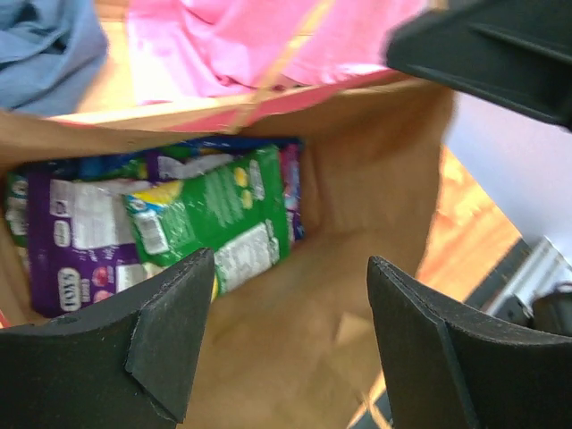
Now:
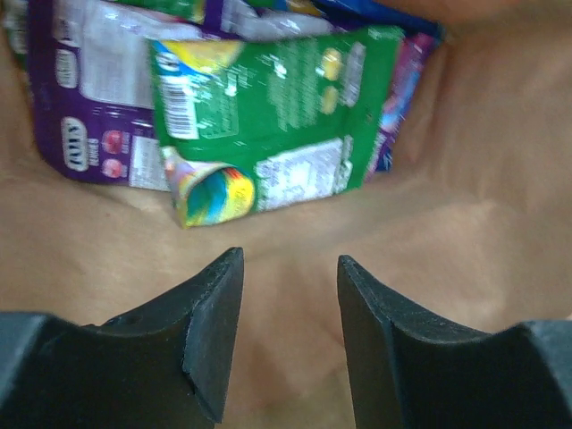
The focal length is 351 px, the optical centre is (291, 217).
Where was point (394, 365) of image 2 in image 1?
on the gripper
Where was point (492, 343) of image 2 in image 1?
on the gripper
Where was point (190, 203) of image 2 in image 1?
hidden
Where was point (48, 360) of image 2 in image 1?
on the gripper
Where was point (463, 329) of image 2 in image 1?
on the gripper
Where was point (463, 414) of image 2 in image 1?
on the gripper
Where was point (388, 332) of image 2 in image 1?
on the gripper
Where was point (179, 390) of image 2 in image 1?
on the gripper
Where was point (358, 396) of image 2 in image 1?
on the gripper
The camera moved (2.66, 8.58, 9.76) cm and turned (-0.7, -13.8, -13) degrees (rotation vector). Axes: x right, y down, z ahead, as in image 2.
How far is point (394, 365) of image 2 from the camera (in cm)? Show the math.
In image 1: it moves with the camera, so can't triangulate
Estimated depth ~ 6.8 cm
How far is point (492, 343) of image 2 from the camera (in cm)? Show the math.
In image 1: it moves with the camera, so can't triangulate
Estimated depth ~ 4.1 cm
